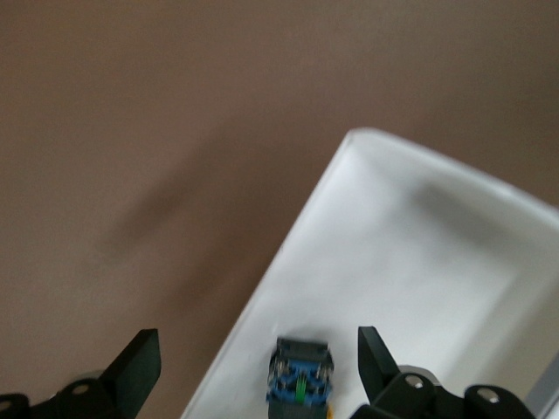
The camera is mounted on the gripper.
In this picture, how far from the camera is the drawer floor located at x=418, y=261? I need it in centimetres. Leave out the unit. 22.9
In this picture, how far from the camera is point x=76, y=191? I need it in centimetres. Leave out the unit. 42.6
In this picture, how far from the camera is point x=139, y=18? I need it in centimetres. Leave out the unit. 40.2
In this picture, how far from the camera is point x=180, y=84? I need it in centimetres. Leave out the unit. 40.9
